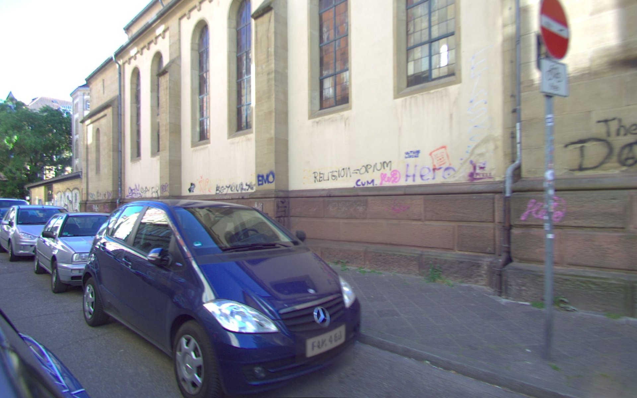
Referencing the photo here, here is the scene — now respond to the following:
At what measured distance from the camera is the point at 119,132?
16827 millimetres

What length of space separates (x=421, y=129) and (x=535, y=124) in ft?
6.51

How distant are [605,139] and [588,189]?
25.6 inches

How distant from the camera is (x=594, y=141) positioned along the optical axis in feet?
14.2

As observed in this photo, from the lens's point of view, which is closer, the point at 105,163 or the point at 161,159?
the point at 161,159

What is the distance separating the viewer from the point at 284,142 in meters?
8.73

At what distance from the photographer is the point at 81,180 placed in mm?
21699

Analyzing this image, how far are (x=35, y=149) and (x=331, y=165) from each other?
41.5 meters

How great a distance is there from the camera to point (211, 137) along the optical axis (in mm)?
11351

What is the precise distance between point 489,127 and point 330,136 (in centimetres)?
345

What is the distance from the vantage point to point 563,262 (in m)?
4.43

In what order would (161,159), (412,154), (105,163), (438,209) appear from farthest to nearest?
(105,163)
(161,159)
(412,154)
(438,209)

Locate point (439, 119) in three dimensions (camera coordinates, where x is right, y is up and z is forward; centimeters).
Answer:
(234, 142, 616)

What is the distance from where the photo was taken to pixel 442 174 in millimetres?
6095

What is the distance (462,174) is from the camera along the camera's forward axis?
5.89 meters

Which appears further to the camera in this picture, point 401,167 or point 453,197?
point 401,167

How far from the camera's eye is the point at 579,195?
427cm

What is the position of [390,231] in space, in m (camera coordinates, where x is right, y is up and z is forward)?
(1.55, -0.66, 6.63)

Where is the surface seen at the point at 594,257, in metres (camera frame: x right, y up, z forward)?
(3.55, -0.73, 4.19)

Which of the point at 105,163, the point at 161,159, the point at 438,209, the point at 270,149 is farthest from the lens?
the point at 105,163

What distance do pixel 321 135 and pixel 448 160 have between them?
318 cm

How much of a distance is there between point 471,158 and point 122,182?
54.7ft

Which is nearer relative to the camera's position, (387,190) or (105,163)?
(387,190)
